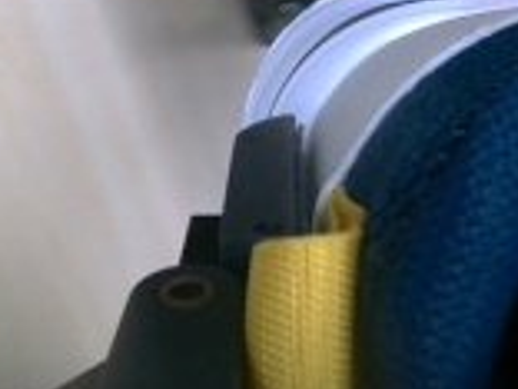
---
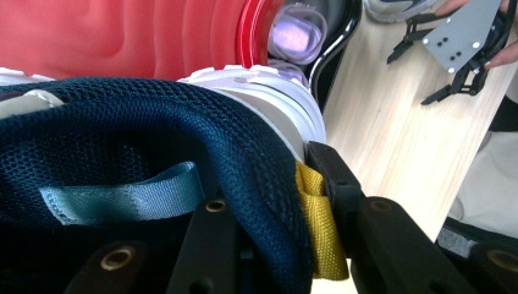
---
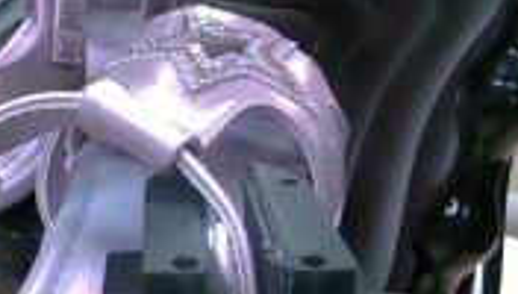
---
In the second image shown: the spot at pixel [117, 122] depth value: 8.1 centimetres.
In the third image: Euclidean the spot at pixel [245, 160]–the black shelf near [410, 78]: 14.8 centimetres.
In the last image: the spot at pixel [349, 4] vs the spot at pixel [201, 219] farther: The spot at pixel [349, 4].
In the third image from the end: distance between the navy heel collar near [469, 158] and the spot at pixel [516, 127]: 0.6 centimetres.
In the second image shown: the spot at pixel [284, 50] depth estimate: 34.6 centimetres.
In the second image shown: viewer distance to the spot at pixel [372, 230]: 6.4 centimetres.
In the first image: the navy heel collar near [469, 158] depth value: 7.3 centimetres.
